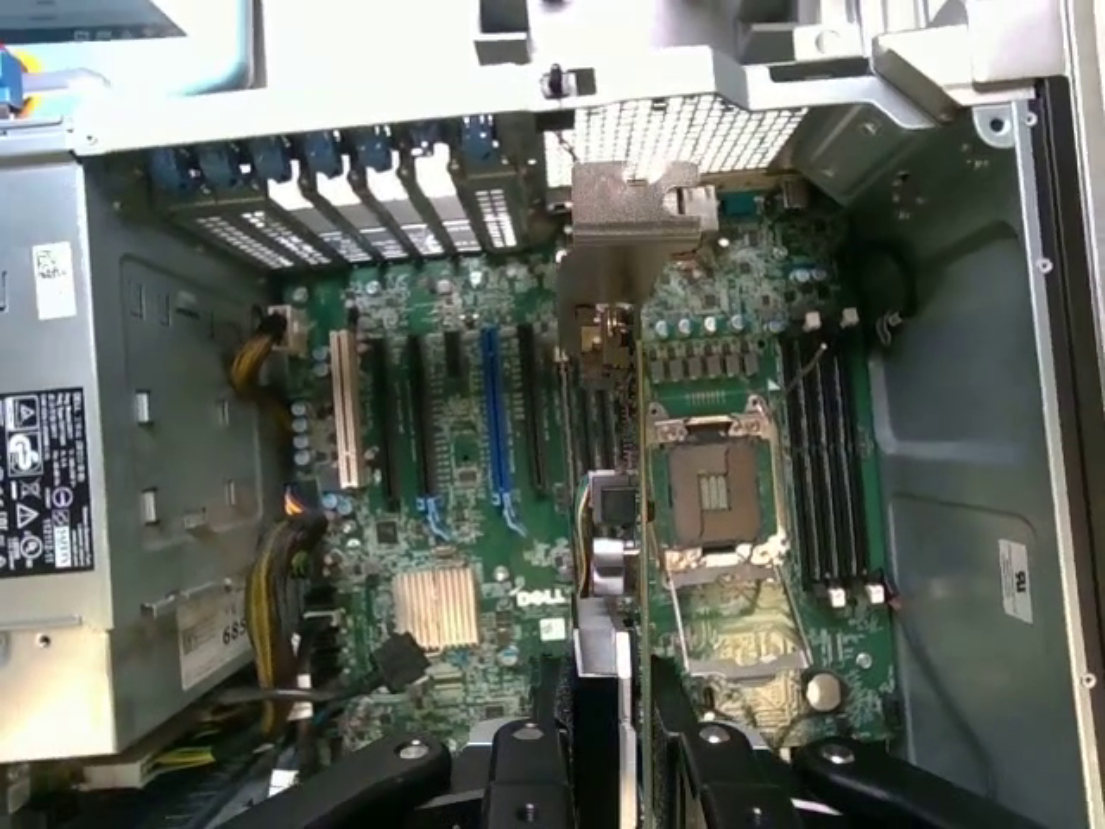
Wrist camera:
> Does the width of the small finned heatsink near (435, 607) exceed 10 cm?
no
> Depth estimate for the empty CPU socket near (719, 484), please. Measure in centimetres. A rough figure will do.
It's about 37 cm away.
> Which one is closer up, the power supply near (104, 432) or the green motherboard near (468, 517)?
That would be the power supply.
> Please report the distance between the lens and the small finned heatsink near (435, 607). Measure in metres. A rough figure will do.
0.37 m from the camera.
